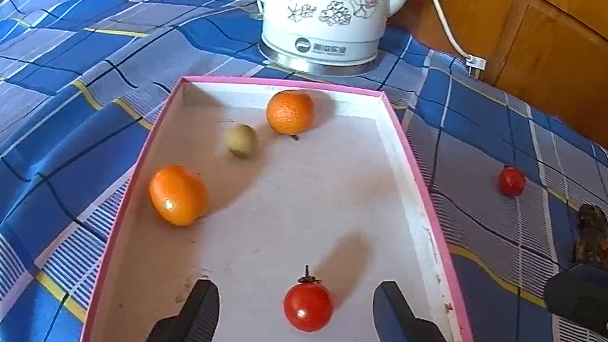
Starting at the camera, which would the arm touch after the longer straight move, the small greenish-brown fruit near <241, 140> or the red tomato near <307, 305>? Answer in JSON.

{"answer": "the small greenish-brown fruit"}

If two balls were rolled at equal speed straight from the camera, one to the red tomato near <307, 305> and one to the small greenish-brown fruit near <241, 140>, which object would be hit later, the small greenish-brown fruit near <241, 140> or the red tomato near <307, 305>? Answer in JSON.

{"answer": "the small greenish-brown fruit"}

